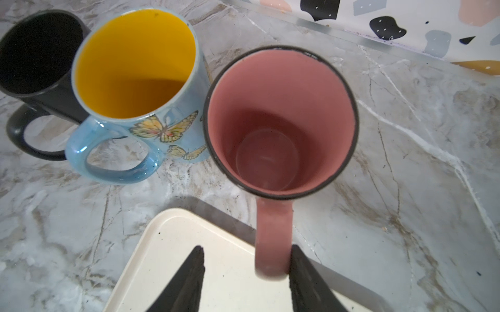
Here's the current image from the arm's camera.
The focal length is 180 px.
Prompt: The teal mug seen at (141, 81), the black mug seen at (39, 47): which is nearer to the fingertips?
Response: teal mug

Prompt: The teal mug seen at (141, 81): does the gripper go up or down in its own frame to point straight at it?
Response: up

